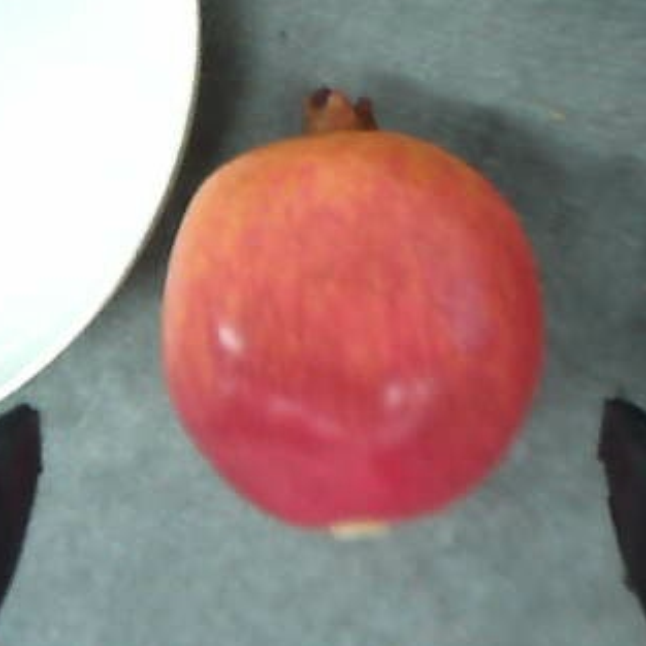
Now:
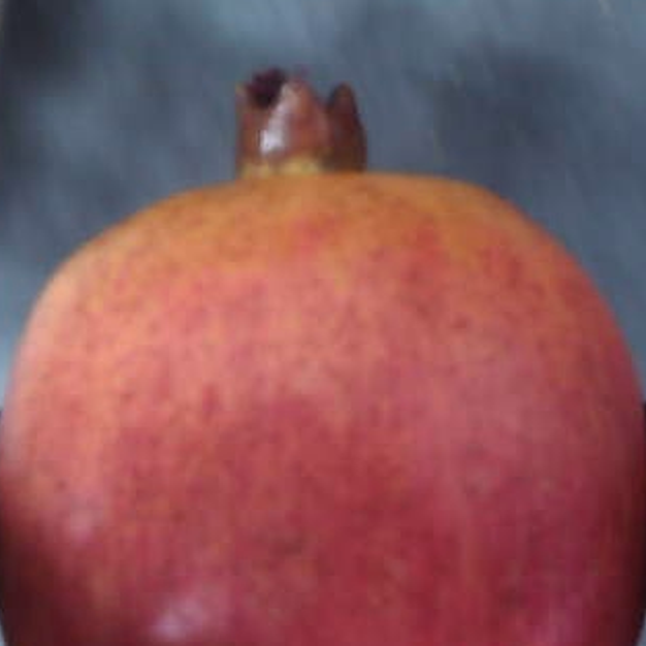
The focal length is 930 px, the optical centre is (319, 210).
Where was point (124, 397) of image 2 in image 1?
[270, 268]
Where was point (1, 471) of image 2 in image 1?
on the gripper
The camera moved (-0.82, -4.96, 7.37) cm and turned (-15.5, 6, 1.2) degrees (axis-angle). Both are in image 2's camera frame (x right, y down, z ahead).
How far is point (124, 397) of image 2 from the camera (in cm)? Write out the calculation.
Same point in image 1: (270, 268)
Lens distortion: small
Corrected for the turn = (270, 268) rotated by (15.5, -6, -1.2) degrees = (167, 15)
Disparity in y = 15 − 397 = -382 px
Pixels from centre = 15 − 210 = -195 px
Depth = (focal length × move down − pixels from centre × move ahead) / disparity = (930 × (-4.96) − (-195) × 7.37) / (-382) = (-4612.8 − (-1437.15)) / (-382) = -3175.65 / (-382) = 8.3 cm
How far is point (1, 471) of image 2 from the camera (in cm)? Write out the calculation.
Same point in image 1: it moves with the camera, so can't triangulate
Estimated depth ≈ 9.0 cm
